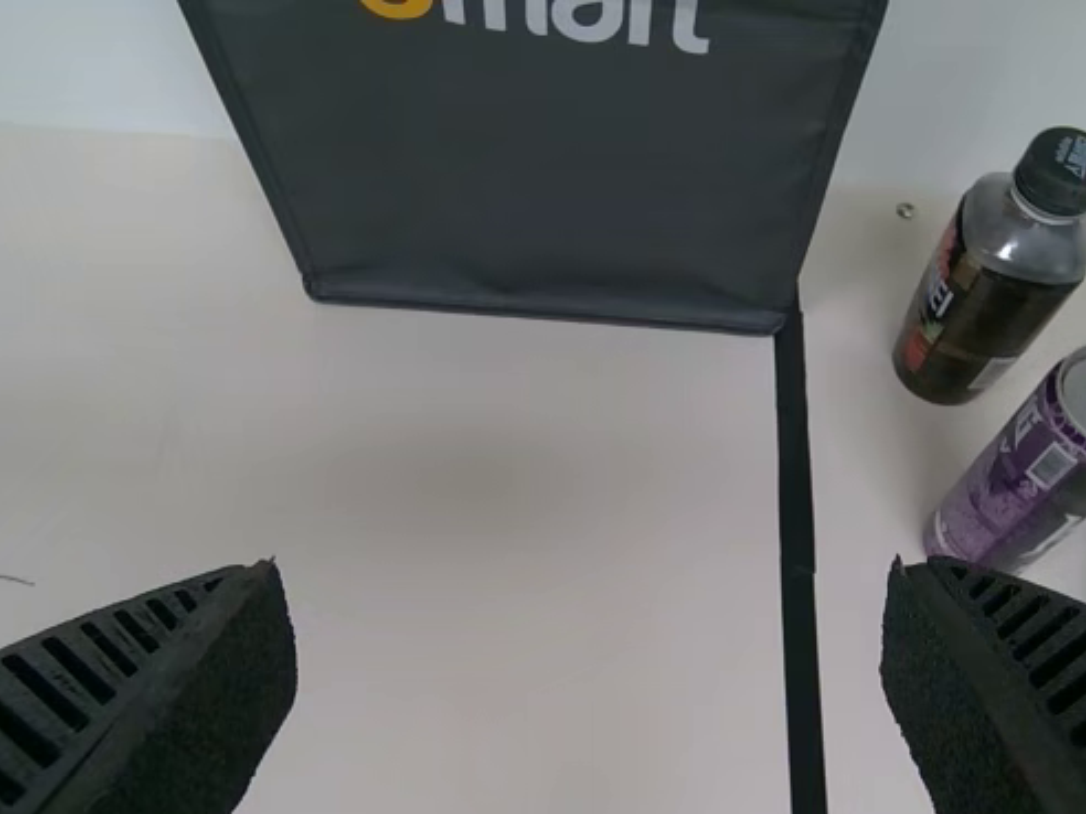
Prompt: Planning a pinch grasp: is the bottle narrower than the 30 millimeters finger gap? (Y/N)
Response: N.

Prompt: What's the depth to the purple can (mm)?
Response: 365

Prompt: how far away is the bottle from the camera in this shot
Give it in mm.
Response: 429

Prompt: How long is the bottle from one end to the other (mm)?
Response: 167

